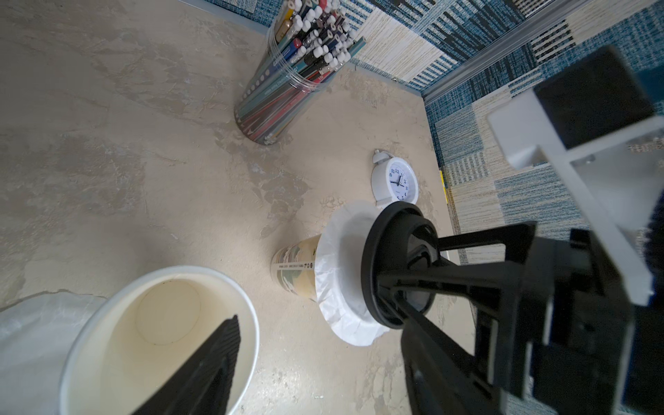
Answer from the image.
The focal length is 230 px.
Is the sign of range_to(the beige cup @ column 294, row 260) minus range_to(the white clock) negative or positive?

Negative

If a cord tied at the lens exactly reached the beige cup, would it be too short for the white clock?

Yes

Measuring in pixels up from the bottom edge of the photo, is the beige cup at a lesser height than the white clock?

Yes

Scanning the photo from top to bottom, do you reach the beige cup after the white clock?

Yes

